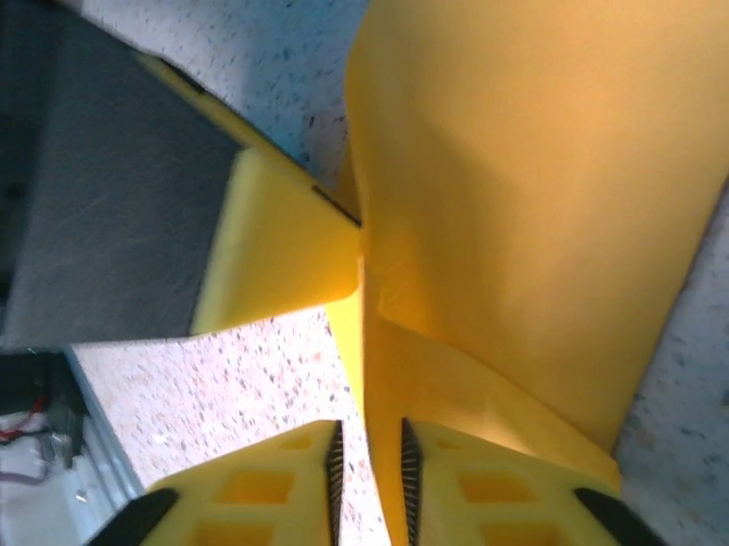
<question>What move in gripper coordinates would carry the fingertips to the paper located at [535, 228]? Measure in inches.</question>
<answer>It's 1.4 inches right, 1.6 inches up and 0.9 inches forward.</answer>
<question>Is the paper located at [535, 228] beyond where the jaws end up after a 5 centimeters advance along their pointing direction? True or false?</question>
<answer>False</answer>
